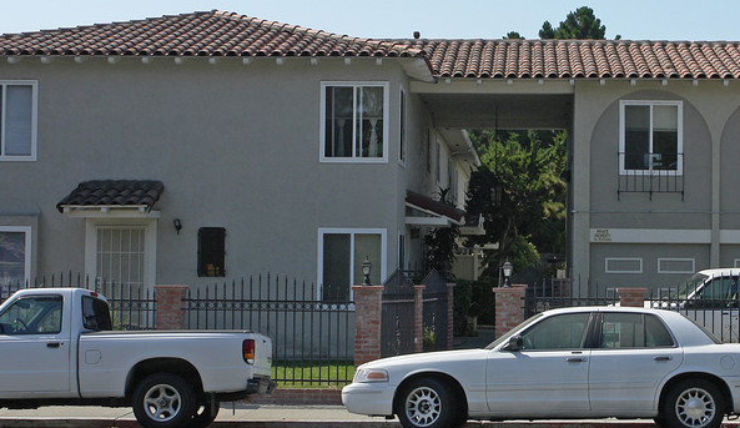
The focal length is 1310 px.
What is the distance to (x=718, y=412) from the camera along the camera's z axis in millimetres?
14082

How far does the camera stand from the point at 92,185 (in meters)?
25.4

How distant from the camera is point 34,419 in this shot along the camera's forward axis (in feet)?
54.5

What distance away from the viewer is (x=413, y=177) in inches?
1111

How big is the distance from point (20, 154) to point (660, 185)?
1269cm

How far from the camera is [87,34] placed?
87.9ft

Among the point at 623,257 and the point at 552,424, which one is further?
the point at 623,257

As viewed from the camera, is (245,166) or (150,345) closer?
(150,345)

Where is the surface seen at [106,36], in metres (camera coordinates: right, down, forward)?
(-5.17, -3.52, 26.57)

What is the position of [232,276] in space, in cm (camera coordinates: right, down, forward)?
(-259, 118, 2544)

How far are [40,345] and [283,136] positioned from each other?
35.1 feet

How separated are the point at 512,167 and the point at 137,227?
19115mm

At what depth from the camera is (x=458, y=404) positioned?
14343 millimetres

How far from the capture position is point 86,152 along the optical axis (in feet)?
84.9

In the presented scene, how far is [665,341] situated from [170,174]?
13713mm

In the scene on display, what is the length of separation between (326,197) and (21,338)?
1045cm

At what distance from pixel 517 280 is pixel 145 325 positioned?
1777 centimetres

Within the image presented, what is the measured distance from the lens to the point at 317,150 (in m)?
25.2

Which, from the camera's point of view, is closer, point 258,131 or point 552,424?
point 552,424

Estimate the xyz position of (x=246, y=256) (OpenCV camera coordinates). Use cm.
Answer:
(-233, 80, 2543)

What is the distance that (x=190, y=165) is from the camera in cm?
2567
